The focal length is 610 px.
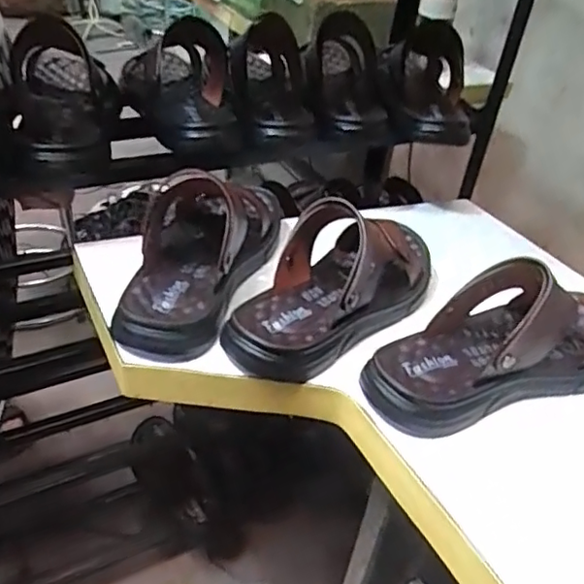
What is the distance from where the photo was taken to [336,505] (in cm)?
113.8

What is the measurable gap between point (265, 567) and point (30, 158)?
2.861ft

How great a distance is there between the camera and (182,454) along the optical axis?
1.07m

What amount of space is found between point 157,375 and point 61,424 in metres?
0.48

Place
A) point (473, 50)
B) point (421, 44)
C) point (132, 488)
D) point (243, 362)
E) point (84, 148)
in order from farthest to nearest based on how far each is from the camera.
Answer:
1. point (473, 50)
2. point (132, 488)
3. point (421, 44)
4. point (84, 148)
5. point (243, 362)

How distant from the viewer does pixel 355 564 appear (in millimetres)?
808

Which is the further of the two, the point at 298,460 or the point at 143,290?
the point at 298,460

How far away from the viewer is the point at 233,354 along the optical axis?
19.90 inches

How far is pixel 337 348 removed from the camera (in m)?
0.52

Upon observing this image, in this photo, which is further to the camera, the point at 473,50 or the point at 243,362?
the point at 473,50

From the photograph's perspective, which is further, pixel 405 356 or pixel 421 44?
pixel 421 44

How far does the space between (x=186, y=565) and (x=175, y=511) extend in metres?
0.15

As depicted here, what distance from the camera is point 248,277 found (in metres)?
0.62

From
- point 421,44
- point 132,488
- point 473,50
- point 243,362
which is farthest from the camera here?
point 473,50

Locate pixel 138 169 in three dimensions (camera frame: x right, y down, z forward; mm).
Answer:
(-163, -130, 645)

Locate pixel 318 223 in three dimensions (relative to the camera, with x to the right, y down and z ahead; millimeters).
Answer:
(25, -64, 567)

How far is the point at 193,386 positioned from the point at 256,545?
0.74 m

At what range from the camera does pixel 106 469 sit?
2.856ft

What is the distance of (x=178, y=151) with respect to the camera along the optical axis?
2.122ft

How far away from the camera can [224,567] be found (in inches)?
43.80

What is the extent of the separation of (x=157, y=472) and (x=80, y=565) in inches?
7.21

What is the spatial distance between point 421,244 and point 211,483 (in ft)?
2.13

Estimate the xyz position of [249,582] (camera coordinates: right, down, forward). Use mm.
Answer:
(-77, 533, 1115)
